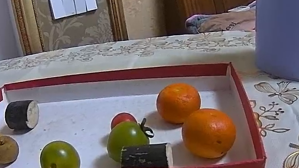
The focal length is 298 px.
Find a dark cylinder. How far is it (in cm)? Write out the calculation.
Position in the image: (21, 115)
Edge pixels: (21, 100), (21, 130)
Size in pixels = 130 − 100 = 30 px
Real size ≈ 3.4 cm
Depth = focal length × real size ÷ size in pixels = 298 × 3.4 ÷ 30 = 33.8 cm
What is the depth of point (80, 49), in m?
0.659
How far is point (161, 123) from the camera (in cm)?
30.0
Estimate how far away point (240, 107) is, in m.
0.271
